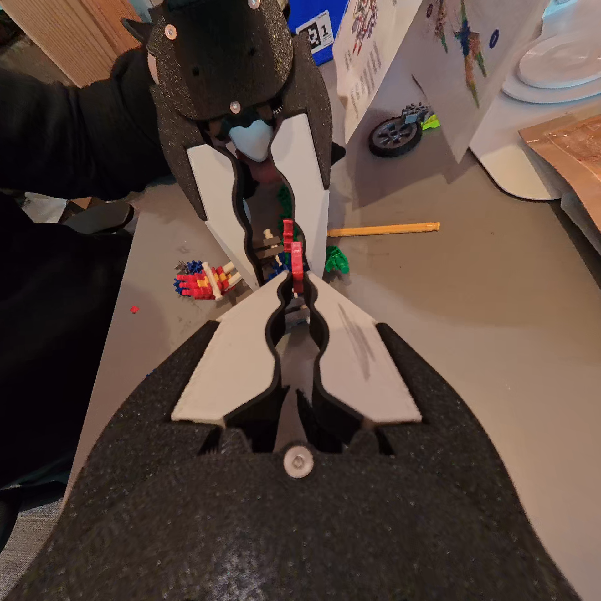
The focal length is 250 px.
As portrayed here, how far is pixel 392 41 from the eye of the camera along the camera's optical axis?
0.115 metres

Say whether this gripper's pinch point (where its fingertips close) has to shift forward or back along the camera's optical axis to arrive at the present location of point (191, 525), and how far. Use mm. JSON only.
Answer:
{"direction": "back", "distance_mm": 110}

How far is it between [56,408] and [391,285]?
0.376 metres

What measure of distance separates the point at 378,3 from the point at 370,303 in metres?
0.163

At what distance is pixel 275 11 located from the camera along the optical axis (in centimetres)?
12.2

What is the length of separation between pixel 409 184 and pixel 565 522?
0.221 meters

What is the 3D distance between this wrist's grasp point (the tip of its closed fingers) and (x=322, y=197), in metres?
0.050

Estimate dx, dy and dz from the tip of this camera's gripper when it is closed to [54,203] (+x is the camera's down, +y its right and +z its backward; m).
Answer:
(-0.673, -1.752, -1.644)

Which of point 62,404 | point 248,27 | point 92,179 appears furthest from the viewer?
point 92,179

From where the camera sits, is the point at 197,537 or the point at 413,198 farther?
the point at 413,198

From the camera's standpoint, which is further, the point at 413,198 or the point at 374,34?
the point at 413,198

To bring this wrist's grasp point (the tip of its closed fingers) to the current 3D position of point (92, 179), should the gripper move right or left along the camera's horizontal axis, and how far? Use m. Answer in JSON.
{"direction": "left", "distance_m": 0.271}

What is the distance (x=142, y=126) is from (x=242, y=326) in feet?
1.065

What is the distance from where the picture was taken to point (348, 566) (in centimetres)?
3.9

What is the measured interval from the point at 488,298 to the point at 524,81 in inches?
7.40

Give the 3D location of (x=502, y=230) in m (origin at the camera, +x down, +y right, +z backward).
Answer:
(-0.048, 0.137, -0.171)

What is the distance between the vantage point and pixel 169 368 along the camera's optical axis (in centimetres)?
7.6

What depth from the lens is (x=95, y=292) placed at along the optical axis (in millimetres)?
320

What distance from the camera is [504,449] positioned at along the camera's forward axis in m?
0.127

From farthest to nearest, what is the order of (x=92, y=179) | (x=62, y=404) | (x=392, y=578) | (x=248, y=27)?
(x=92, y=179) > (x=62, y=404) > (x=248, y=27) > (x=392, y=578)

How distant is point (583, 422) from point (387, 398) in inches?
5.07

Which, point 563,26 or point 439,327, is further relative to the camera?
point 563,26

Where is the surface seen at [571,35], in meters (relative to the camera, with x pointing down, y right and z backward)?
(-0.209, 0.214, -0.199)

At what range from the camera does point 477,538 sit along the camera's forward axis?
4.2 centimetres

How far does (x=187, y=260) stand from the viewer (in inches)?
10.66

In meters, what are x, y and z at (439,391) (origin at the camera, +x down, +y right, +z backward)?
(0.025, 0.039, -0.071)

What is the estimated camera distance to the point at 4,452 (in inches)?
9.93
